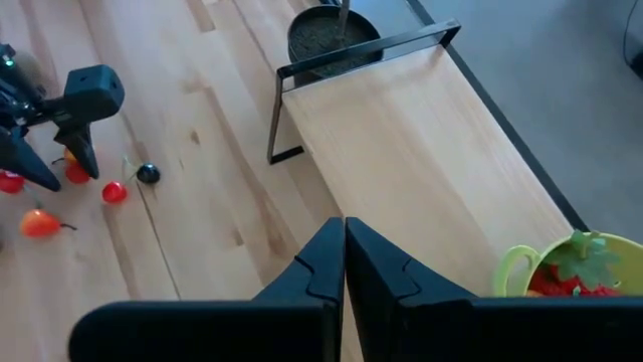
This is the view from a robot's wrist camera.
What's the range from the camera to the spot at pixel [542, 132]? Around 170.0 centimetres
Tell me how far into the scene the spot at pixel [581, 46] sits, measured from the camera. Around 200.1 centimetres
Along the viewing direction, how far away is the spot at pixel [626, 97]? Around 189.7 centimetres
